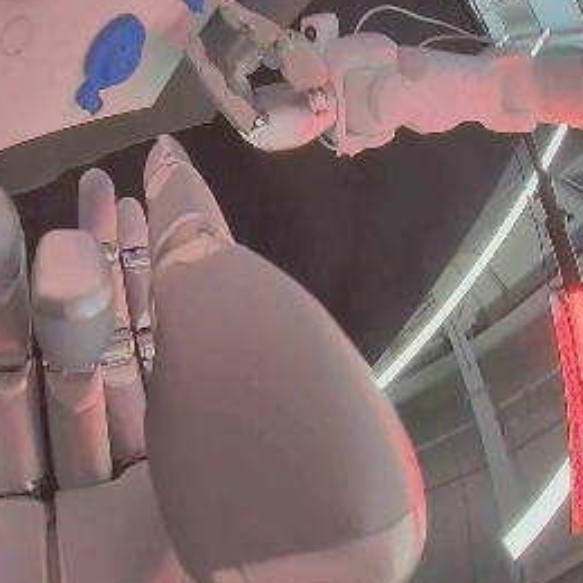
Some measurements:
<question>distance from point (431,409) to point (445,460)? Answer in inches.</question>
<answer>Somewhere around 18.6 in.</answer>
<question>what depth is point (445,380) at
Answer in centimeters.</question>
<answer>Its depth is about 285.6 cm.</answer>
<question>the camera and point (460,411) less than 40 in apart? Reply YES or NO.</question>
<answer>NO.</answer>
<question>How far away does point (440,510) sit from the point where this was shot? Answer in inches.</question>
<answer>Roughly 85.9 in.</answer>
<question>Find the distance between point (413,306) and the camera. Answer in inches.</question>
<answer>It's 50.4 in away.</answer>
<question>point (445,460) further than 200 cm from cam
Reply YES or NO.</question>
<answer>YES.</answer>
